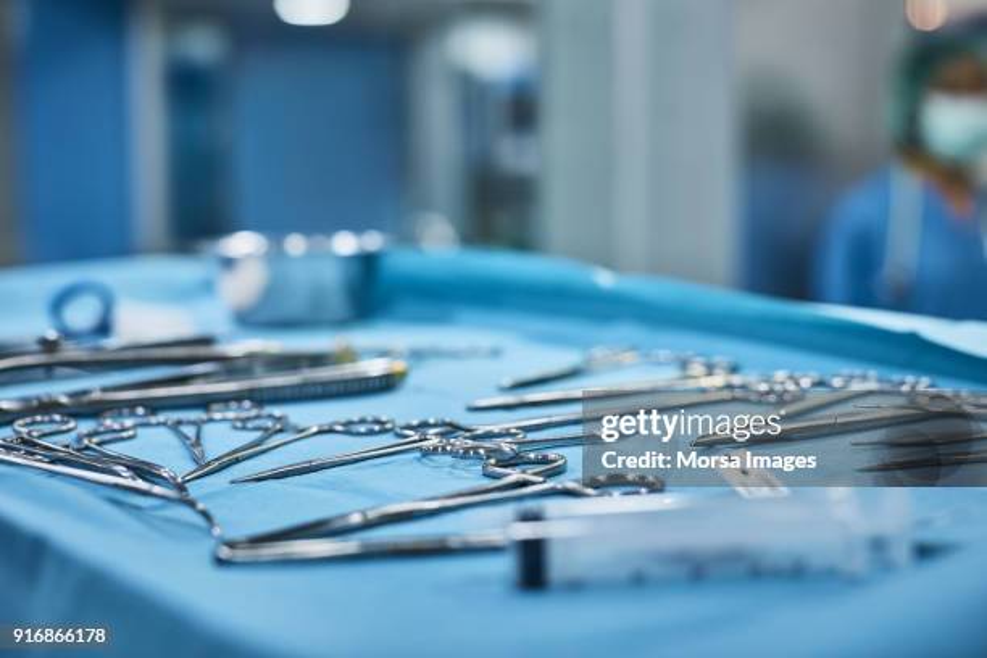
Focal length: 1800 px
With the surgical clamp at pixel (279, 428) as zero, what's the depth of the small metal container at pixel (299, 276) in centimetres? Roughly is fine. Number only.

28

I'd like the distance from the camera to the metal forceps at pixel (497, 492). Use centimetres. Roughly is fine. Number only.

59

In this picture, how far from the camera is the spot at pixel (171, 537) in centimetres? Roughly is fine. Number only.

56

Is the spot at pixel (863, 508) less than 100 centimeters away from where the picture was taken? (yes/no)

Yes.

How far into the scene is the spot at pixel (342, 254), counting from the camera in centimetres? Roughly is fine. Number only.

97

